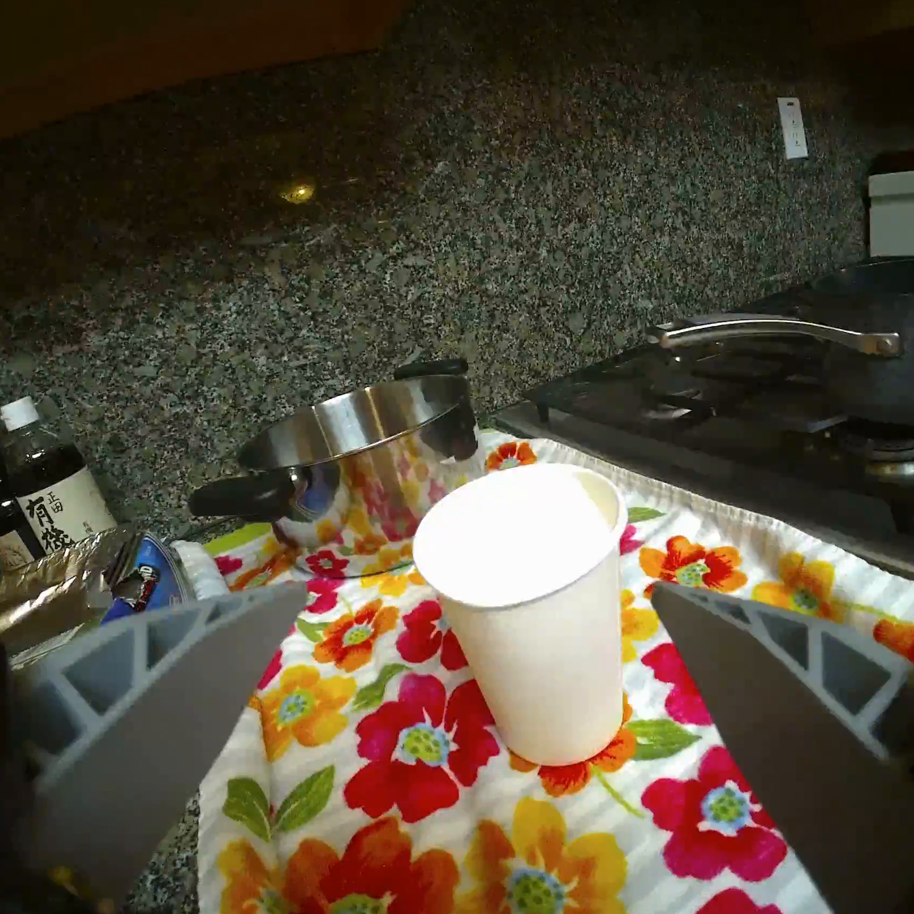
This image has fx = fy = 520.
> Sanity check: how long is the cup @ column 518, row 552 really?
roughly 12.3 cm
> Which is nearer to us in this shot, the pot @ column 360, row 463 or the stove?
the pot
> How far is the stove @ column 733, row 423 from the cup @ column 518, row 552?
roughly 29.8 cm
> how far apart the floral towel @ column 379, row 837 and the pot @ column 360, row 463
roughly 20.7 cm
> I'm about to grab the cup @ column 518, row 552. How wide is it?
roughly 6.5 cm
